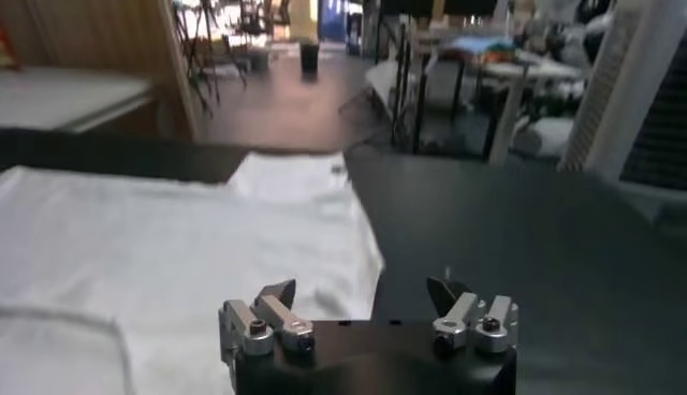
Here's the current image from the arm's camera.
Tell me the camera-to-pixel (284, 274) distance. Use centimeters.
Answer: 39.7
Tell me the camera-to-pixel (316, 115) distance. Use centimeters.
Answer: 343.9
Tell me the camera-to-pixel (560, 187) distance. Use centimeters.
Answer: 57.8
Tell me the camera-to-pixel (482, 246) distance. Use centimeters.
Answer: 44.7
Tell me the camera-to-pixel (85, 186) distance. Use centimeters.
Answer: 54.7
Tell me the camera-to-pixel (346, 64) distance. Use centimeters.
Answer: 549.1
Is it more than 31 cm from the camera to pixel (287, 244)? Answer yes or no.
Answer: Yes.
